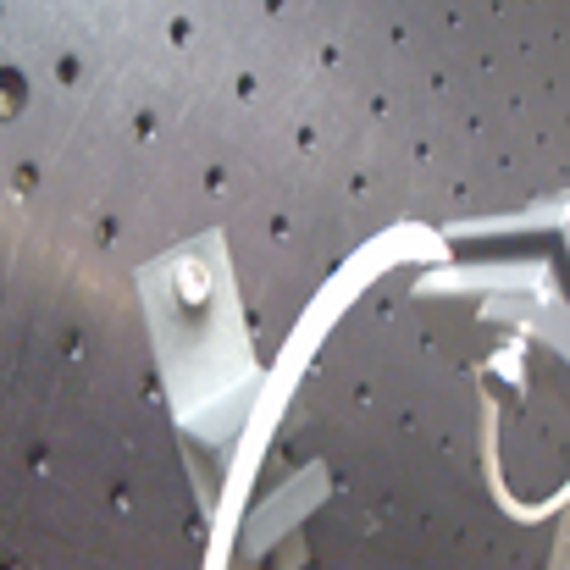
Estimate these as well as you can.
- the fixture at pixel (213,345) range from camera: 17.0 cm
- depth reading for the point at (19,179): 14.6 cm
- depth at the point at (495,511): 25.2 cm
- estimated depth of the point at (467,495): 24.0 cm
